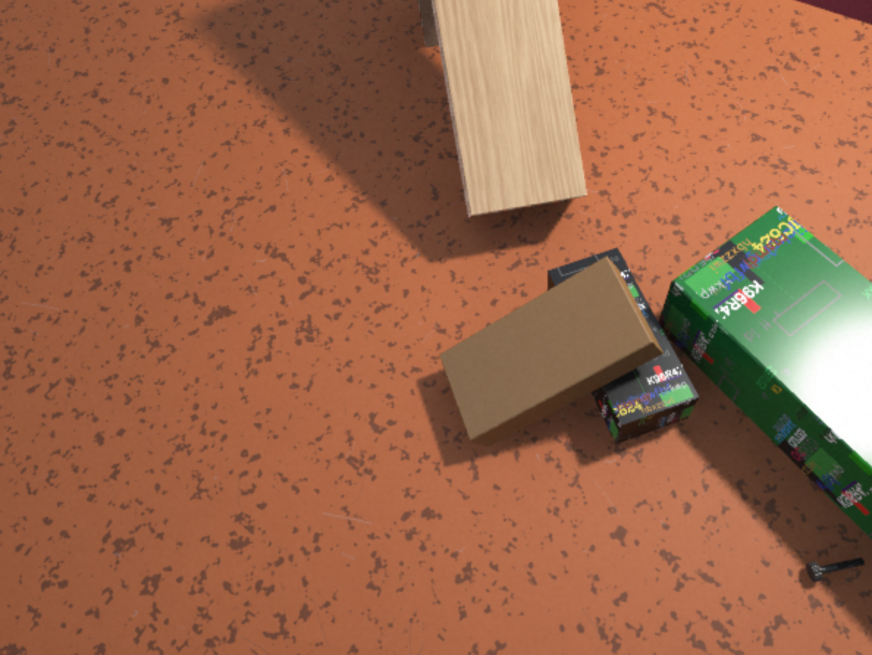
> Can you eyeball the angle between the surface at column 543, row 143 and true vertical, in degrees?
54 deg
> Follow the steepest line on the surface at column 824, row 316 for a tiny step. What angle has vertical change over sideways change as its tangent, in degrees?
0 deg
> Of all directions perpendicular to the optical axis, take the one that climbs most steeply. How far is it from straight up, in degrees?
62 deg
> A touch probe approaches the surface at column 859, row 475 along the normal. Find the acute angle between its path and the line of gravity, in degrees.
90 deg
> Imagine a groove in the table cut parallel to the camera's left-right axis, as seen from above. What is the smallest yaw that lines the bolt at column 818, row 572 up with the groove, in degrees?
10 deg
